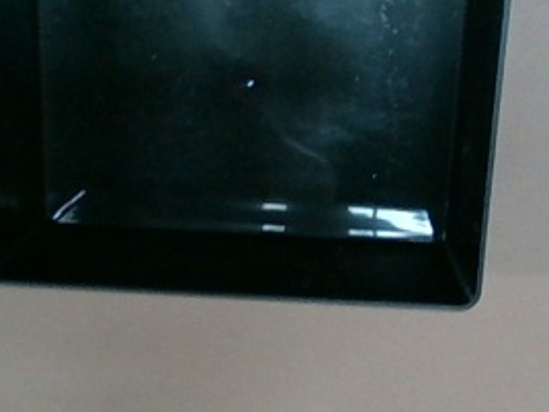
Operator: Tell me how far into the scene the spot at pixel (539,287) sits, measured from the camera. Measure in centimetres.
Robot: 60.0 centimetres
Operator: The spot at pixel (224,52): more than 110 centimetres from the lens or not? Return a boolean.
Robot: false
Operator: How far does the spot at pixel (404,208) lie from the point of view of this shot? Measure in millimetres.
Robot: 592 millimetres
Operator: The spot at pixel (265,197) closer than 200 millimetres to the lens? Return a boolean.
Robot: false
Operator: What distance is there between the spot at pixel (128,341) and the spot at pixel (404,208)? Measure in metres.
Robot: 0.244 metres
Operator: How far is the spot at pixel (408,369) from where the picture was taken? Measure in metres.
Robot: 0.630 metres
